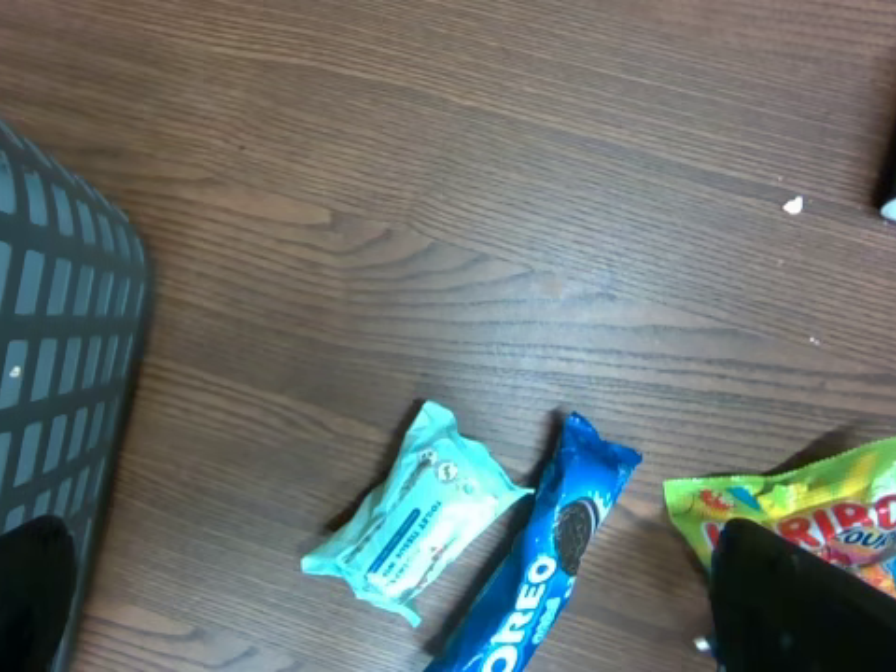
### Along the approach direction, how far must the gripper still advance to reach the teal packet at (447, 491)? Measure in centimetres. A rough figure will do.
21 cm

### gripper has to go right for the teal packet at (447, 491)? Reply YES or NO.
YES

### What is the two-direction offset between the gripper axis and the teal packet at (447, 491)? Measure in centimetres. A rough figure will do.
right: 4 cm, down: 17 cm

